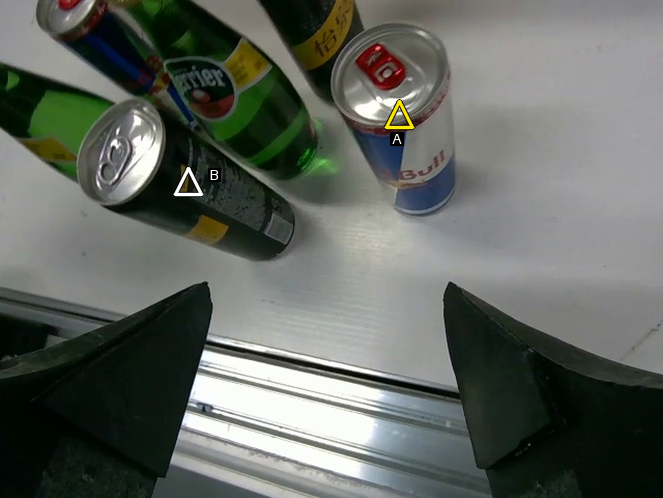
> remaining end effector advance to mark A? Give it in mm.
77
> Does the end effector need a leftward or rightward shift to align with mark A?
right
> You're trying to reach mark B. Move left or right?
left
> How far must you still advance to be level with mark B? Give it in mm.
75
